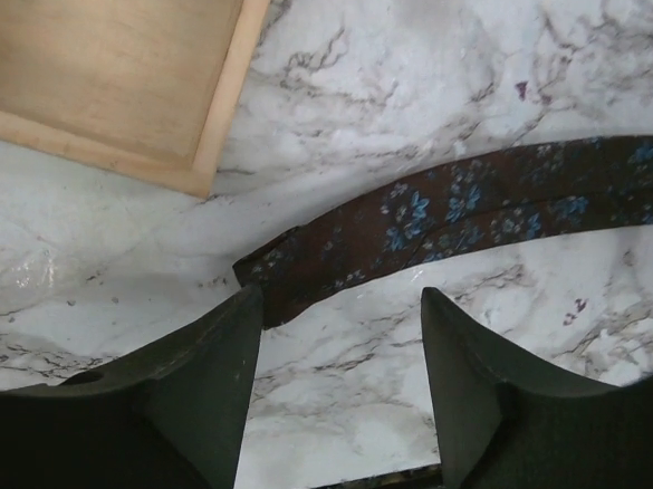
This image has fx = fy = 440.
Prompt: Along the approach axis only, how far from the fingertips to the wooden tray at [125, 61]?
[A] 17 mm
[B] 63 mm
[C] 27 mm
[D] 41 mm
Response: B

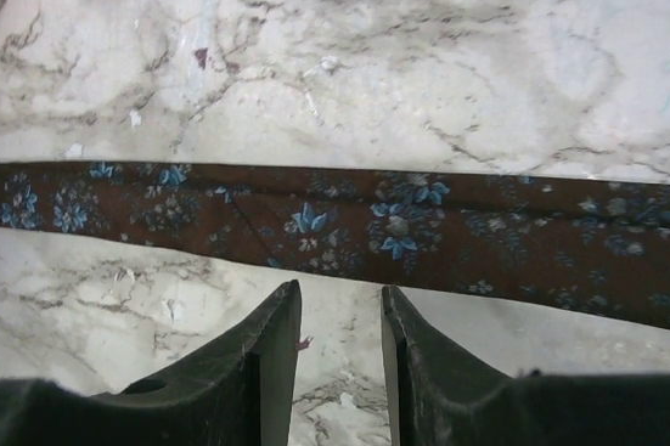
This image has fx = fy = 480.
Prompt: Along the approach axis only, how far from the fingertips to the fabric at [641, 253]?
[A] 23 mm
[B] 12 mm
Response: A

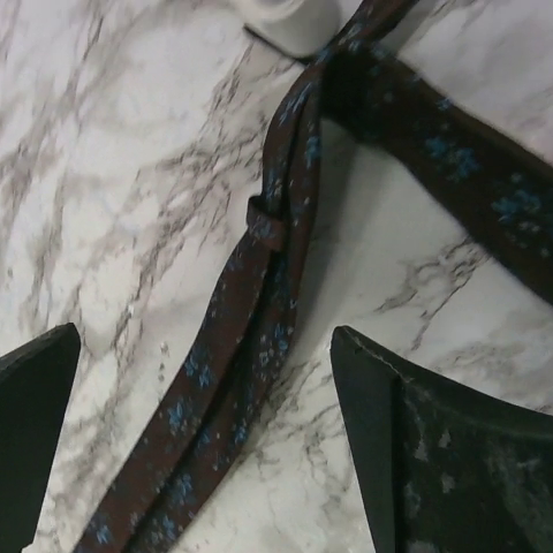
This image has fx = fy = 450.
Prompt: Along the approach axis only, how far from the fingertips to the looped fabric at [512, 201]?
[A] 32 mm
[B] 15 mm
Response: A

